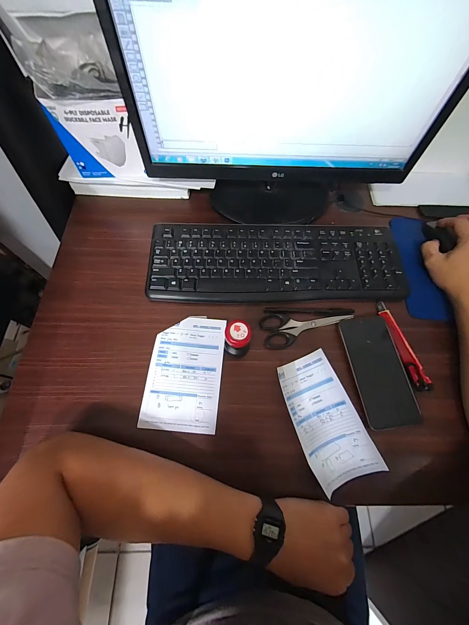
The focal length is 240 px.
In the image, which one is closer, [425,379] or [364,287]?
[425,379]

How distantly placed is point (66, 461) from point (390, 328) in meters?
0.46

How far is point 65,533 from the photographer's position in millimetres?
216

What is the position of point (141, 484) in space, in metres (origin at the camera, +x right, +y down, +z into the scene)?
(-0.100, 0.185, 0.263)

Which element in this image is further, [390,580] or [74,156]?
[390,580]

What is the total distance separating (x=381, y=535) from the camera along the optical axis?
2.961 feet

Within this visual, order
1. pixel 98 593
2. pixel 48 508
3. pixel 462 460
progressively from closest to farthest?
1. pixel 48 508
2. pixel 462 460
3. pixel 98 593

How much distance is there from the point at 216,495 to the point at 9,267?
4.061 feet

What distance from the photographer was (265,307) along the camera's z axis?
15.76 inches

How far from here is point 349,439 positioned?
12.91 inches

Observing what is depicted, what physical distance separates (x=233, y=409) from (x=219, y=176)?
15.17 inches

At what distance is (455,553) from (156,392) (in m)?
0.96

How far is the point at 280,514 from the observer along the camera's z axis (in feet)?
0.87

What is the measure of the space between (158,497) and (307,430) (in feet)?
0.64

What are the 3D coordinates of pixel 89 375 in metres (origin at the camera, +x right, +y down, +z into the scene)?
(-0.216, 0.094, 0.363)

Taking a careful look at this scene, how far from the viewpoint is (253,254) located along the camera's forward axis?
42.3cm

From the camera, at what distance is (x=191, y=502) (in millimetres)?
264

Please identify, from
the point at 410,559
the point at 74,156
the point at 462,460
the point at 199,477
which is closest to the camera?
the point at 199,477

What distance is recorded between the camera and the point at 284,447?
12.09 inches

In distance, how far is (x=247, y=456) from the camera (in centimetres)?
31.2

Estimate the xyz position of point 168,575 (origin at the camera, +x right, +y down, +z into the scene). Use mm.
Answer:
(-114, 450, 417)

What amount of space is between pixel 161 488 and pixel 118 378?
0.17m

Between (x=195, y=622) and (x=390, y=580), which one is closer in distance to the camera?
(x=195, y=622)
